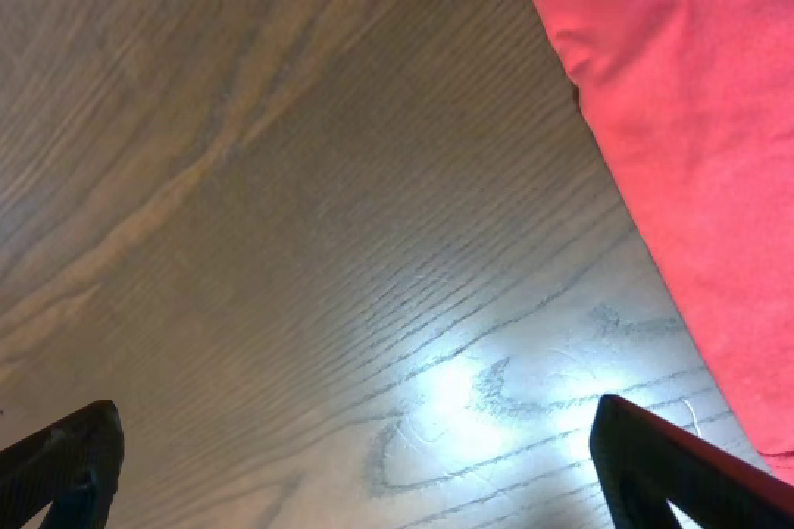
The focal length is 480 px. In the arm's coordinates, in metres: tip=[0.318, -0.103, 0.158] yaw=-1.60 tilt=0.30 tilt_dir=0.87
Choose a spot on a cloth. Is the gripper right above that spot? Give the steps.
Cloth: pixel (699, 72)
Spot straight below the gripper: (428, 253)
Offset right in the picture ≈ 0.111 m
Offset up in the picture ≈ 0.087 m
Picture right, in the arm's axes = (cos(yaw), sin(yaw)) = (cos(-1.60), sin(-1.60)) = (-0.029, -1.000)
Picture up, in the arm's axes = (-sin(yaw), cos(yaw)) = (1.000, -0.029)
Move = offset right · picture right + offset up · picture up = 0.111 · (-0.029, -1.000) + 0.087 · (1.000, -0.029) = (0.084, -0.114) m
Target = tip + move = (0.318, -0.103) + (0.084, -0.114) = (0.402, -0.217) m
Length of the move = √(0.084² + (-0.114)²) = 0.142 m
Lined up (within 0.02 m)? 0.142 ≥ 0.02, so no
